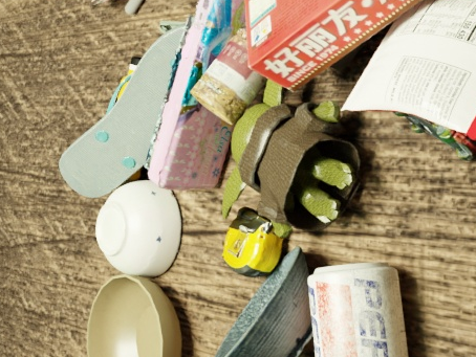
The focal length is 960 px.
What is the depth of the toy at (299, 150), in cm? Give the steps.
Opposite edges: (281, 86), (281, 237)
Physical size ≈ 14.3 cm
Size in pixels = 237 - 86 = 151 px
Depth = focal length × physical size / size in pixels = 960 × 14.3 / 151 = 90.9 cm
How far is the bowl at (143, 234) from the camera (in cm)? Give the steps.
Opposite edges: (139, 179), (139, 276)
Physical size ≈ 11.2 cm
Size in pixels = 276 - 179 = 97 px
Depth = focal length × physical size / size in pixels = 960 × 11.2 / 97 = 110.8 cm
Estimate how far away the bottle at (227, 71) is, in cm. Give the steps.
Opposite edges: (245, 29), (194, 97)
Physical size ≈ 8.5 cm
Size in pixels = √((245 - 194)² + (97 - 29)²) = 85 px
Depth = focal length × physical size / size in pixels = 960 × 8.5 / 85 = 96.0 cm
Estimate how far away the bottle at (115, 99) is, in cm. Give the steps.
Opposite edges: (132, 57), (133, 179)
Physical size ≈ 14.7 cm
Size in pixels = √((133 - 132)² + (179 - 57)²) = 122 px
Depth = focal length × physical size / size in pixels = 960 × 14.7 / 122 = 115.7 cm
